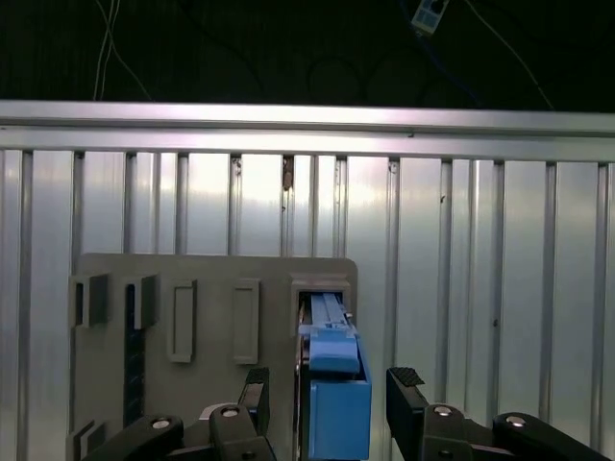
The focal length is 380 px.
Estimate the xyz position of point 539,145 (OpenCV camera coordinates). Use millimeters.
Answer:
(178, -68, 286)

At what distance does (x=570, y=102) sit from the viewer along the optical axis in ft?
3.654

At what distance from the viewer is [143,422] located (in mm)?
105

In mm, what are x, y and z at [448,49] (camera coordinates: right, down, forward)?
(418, -542, 1106)

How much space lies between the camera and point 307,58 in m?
1.112

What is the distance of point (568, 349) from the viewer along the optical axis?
28.9 centimetres

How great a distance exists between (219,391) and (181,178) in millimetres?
162

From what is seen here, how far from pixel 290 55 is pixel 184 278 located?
1.006 meters

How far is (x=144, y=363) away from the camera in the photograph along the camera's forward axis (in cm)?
27.8

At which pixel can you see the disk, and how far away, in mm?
(336,418), 128 mm

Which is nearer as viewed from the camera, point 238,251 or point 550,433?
point 550,433

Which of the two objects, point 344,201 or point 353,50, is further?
point 353,50

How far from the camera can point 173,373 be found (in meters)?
0.278

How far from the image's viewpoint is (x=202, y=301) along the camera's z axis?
278 millimetres

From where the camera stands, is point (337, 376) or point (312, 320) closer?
point (337, 376)

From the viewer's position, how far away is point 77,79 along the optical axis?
113.4 centimetres

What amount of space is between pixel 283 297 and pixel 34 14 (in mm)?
1373

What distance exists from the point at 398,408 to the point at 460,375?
0.186m
